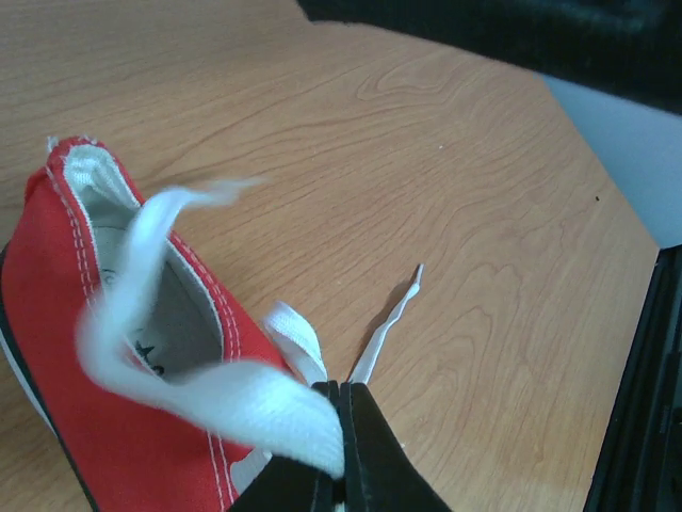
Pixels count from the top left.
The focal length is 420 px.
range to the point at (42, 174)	11.3 centimetres
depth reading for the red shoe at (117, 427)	11.4 centimetres
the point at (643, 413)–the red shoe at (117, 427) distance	41.2 centimetres
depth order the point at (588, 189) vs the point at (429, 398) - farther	the point at (588, 189)
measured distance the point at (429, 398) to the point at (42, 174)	21.1 centimetres
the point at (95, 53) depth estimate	20.5 centimetres
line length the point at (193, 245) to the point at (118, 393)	9.4 centimetres
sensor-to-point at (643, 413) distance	35.4 centimetres
